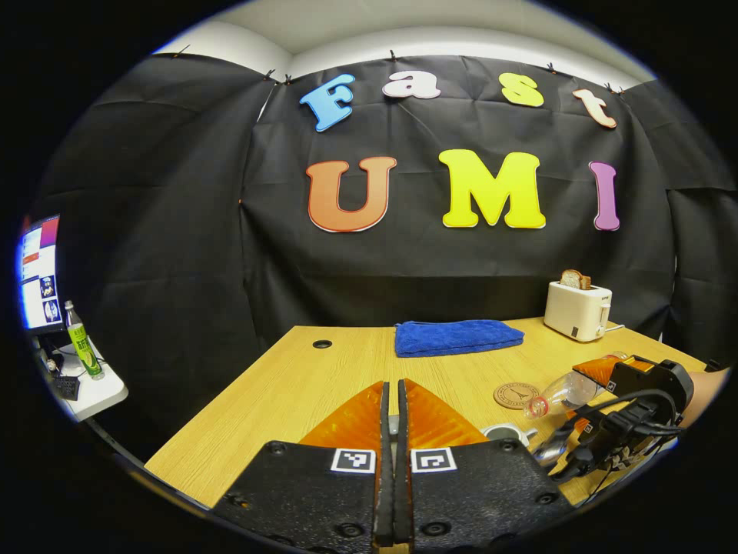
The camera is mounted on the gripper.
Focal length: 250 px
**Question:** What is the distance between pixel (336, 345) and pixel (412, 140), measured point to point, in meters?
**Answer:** Roughly 0.787 m in a straight line.

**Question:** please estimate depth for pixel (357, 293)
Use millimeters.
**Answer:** Maybe 782 mm.

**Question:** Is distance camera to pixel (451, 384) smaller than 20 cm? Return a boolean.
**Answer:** False

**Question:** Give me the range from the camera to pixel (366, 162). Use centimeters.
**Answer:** That's 77.0 cm.

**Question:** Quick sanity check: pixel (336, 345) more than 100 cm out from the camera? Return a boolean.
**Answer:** False

